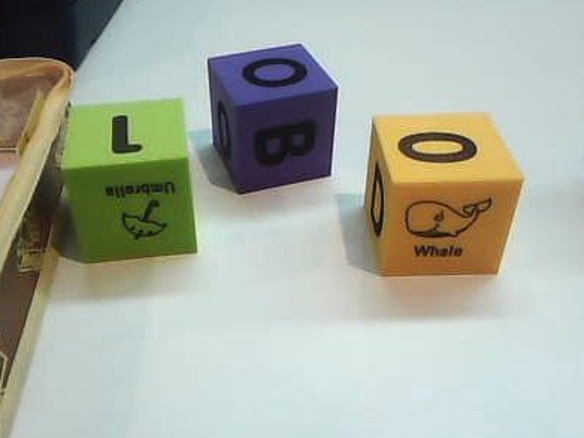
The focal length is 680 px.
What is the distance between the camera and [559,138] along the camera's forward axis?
14.88 inches

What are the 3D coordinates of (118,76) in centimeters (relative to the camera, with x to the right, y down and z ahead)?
(-11.2, -9.2, 43.1)

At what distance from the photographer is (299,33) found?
483mm

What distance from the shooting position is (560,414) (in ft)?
0.79

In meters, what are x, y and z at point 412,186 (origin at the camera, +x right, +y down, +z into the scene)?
(0.046, -0.013, 0.262)

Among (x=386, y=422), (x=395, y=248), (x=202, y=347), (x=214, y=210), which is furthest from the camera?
(x=214, y=210)

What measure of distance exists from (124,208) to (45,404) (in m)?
0.08

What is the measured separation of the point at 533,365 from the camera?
0.26 meters

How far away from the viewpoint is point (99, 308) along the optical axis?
0.904 ft

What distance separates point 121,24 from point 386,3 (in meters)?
0.20

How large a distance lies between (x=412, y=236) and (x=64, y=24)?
0.26 metres

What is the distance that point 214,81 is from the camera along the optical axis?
333 mm

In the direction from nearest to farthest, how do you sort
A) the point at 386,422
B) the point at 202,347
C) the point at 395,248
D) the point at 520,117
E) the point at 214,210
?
the point at 386,422 < the point at 202,347 < the point at 395,248 < the point at 214,210 < the point at 520,117

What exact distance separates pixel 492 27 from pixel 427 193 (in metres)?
0.27

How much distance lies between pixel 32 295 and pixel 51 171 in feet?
0.19

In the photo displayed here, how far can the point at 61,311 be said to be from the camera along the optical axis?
274 mm

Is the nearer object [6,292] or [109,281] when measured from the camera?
[6,292]

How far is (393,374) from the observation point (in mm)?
253

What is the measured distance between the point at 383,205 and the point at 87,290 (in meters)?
0.13

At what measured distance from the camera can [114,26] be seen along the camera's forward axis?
19.39 inches

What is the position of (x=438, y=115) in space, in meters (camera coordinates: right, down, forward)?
(0.064, -0.045, 0.298)

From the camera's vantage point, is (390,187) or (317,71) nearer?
(390,187)

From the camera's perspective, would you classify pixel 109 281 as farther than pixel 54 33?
No
